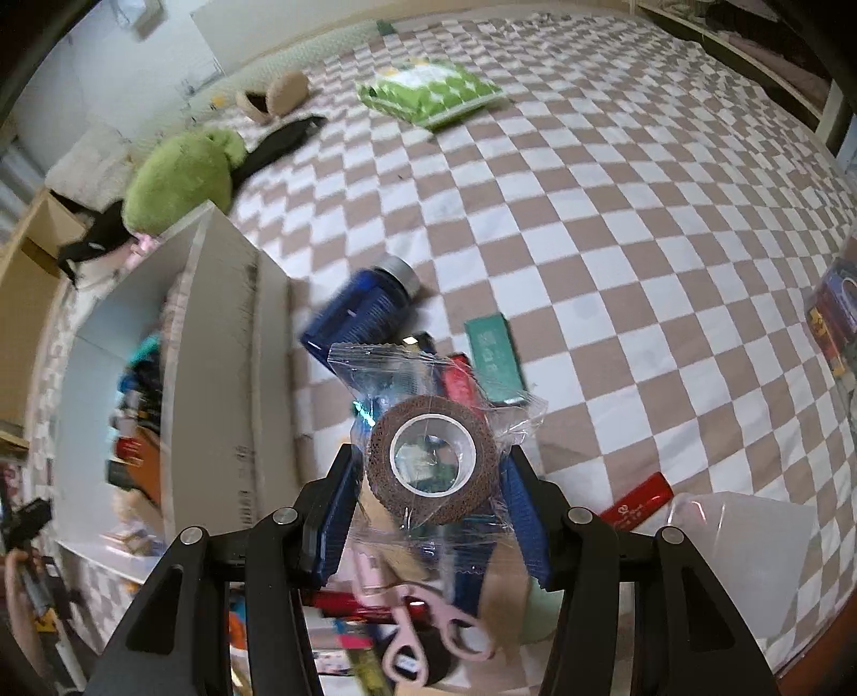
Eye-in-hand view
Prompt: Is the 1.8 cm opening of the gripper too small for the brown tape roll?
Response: Yes.

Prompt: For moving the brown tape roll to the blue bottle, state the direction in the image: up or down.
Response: Up.

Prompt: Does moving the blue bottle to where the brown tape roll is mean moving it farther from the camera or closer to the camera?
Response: Closer.

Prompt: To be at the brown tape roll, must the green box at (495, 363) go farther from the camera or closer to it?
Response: Closer.

